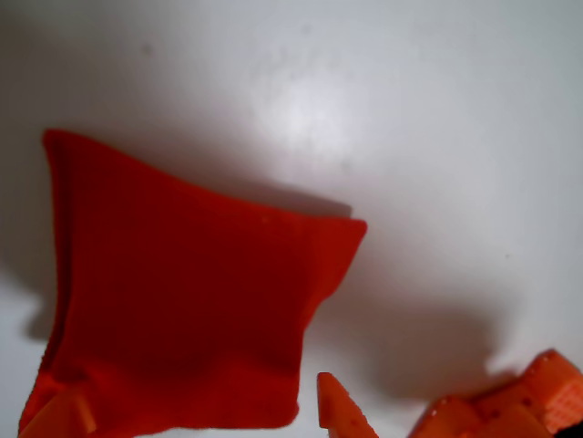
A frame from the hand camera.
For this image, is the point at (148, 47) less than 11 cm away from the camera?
yes
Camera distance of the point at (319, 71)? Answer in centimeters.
about 9.9 cm
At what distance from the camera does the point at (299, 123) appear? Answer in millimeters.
about 106 mm
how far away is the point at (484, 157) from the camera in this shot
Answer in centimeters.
about 12.9 cm
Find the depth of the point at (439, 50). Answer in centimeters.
about 10.5 cm
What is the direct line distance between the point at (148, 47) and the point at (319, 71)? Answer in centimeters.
about 4.9 cm
